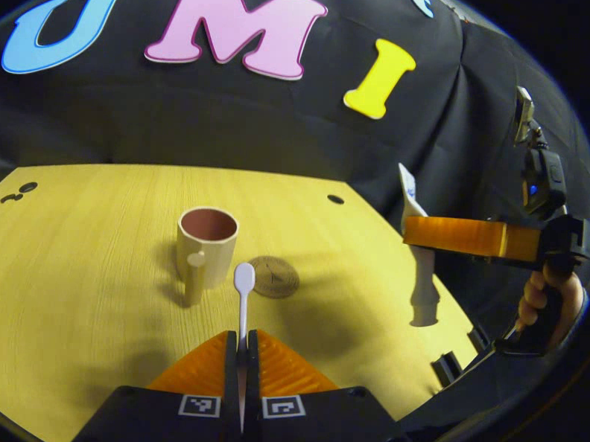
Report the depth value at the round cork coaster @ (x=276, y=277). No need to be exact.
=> about 37 cm
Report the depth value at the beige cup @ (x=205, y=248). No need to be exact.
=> about 26 cm
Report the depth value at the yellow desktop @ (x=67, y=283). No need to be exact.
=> about 21 cm
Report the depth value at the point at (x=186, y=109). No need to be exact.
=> about 45 cm
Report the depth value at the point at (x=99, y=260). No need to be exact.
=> about 26 cm
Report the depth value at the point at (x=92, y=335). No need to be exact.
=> about 17 cm
